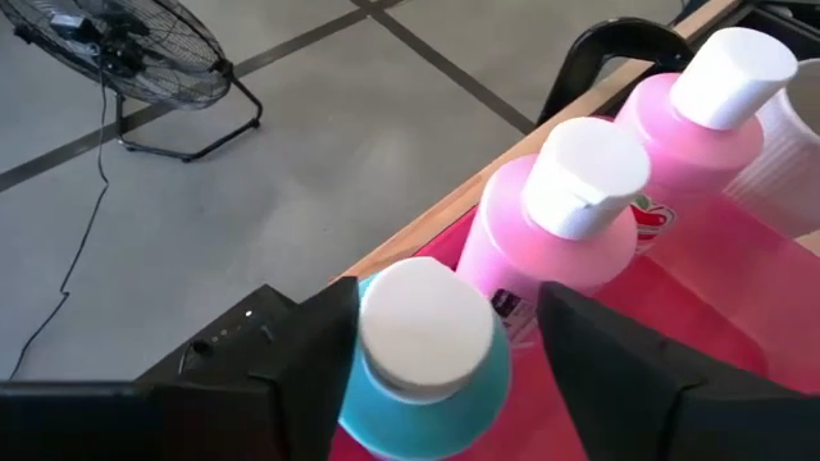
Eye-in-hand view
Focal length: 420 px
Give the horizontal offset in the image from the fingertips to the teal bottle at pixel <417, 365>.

Left by 0.9 cm

